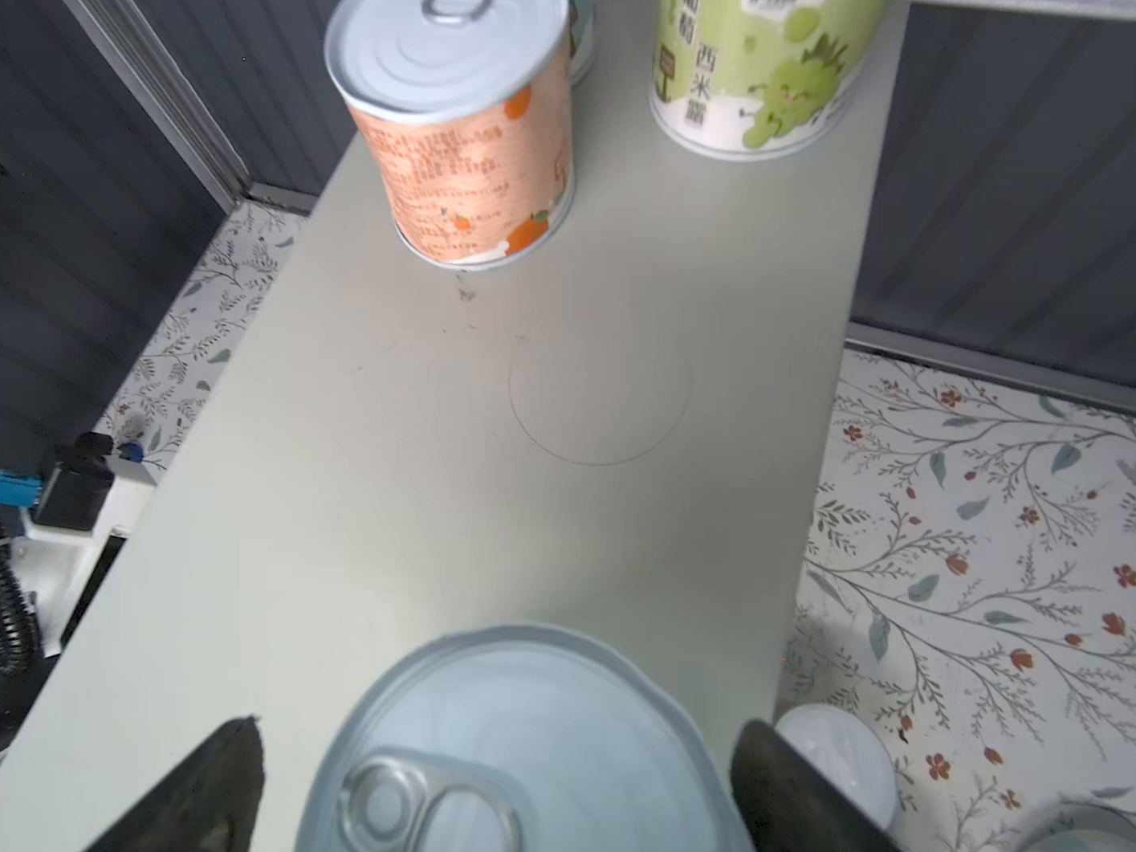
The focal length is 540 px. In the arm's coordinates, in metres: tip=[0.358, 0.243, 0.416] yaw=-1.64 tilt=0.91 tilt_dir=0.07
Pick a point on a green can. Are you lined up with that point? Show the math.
Green can: pixel (761, 38)
Where the gripper would land if it went straight down: (489, 751)
Offset right in the image ≈ 0.083 m
Offset up in the image ≈ 0.179 m
Image right, in the arm's axes = (cos(yaw), sin(yaw)) = (cos(-1.64), sin(-1.64)) = (-0.069, -0.998)
Image up, in the arm's axes = (-sin(yaw), cos(yaw)) = (0.998, -0.069)
Move = offset right * image right + offset up * image up = 0.083 * (-0.069, -0.998) + 0.179 * (0.998, -0.069) = (0.173, -0.095) m
New position = tip + move = (0.358, 0.243) + (0.173, -0.095) = (0.531, 0.148) m
Length of the move = sqrt(0.173^2 + (-0.095)^2) = 0.197 m
Lined up (within 0.02 m)? 0.197 >= 0.02, so no
